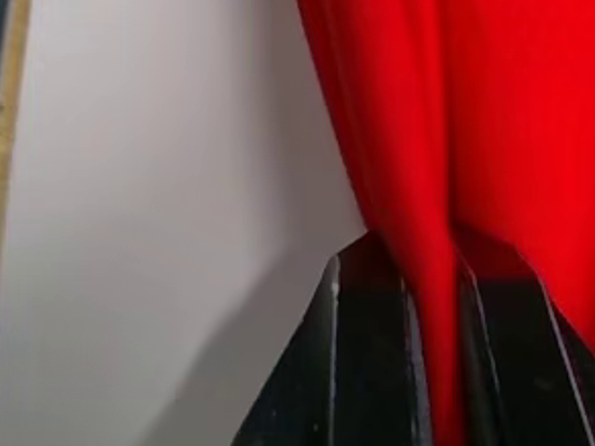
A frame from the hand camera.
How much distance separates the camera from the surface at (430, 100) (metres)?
0.097 meters.

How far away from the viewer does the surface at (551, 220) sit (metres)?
0.098 meters.

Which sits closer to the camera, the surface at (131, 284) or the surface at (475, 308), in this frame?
The surface at (475, 308).

